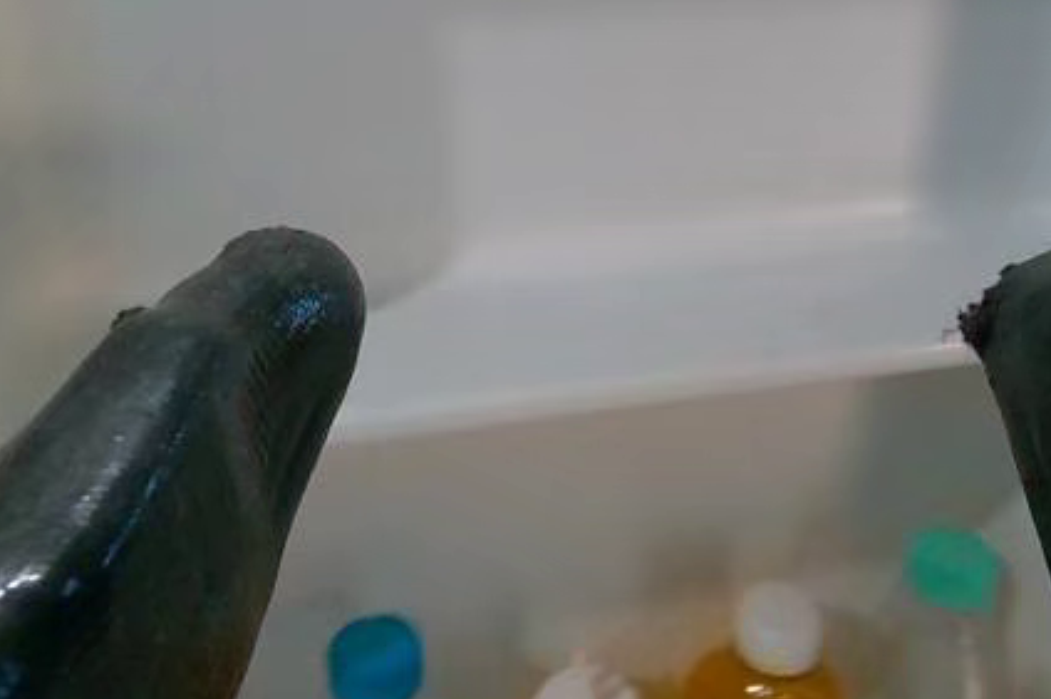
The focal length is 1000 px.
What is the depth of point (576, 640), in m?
0.337
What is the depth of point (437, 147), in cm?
26.5
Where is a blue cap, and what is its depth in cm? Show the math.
Position in the image: (373, 658)
Edges: (328, 668), (422, 668)
Size in the image = 422 - 328 = 94 px
Real size ≈ 2.8 cm
Depth = focal length * real size / size in the image = 1000 * 2.8 / 94 = 29.8 cm
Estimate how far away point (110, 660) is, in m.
0.059
